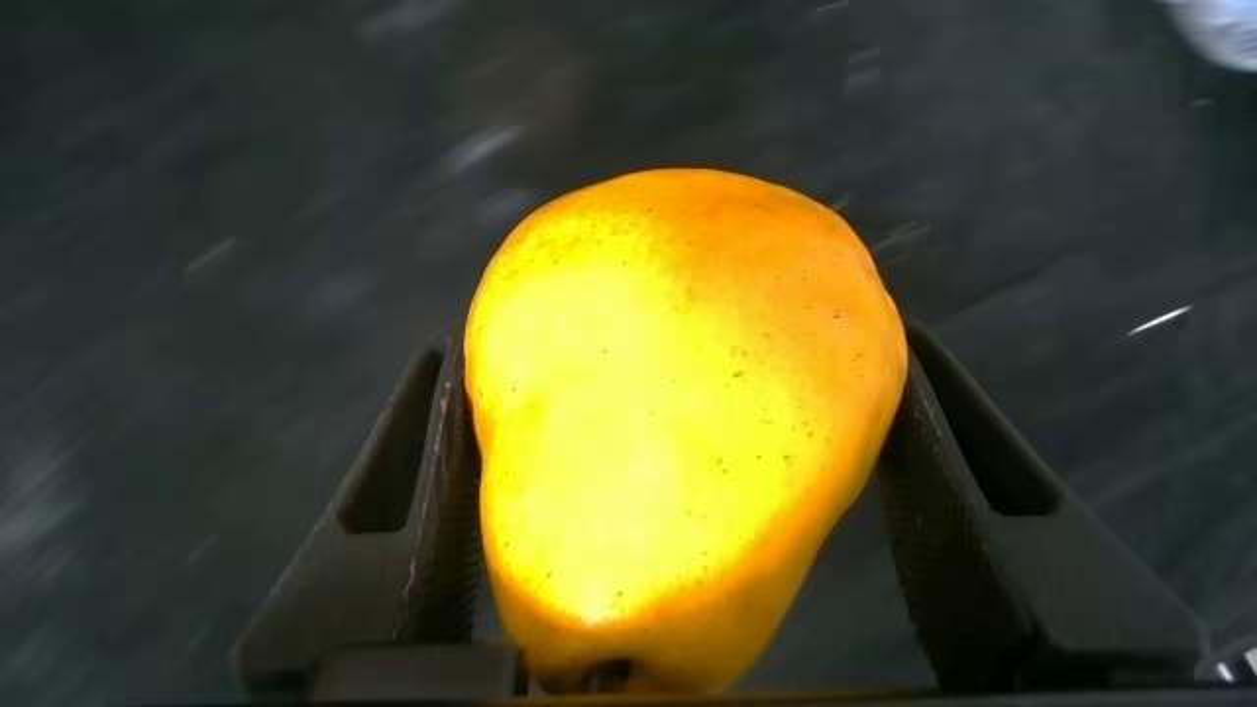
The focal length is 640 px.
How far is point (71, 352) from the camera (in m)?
0.165
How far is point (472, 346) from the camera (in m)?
0.094
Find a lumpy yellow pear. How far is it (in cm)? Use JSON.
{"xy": [688, 346], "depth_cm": 7.6}
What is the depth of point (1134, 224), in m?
0.207
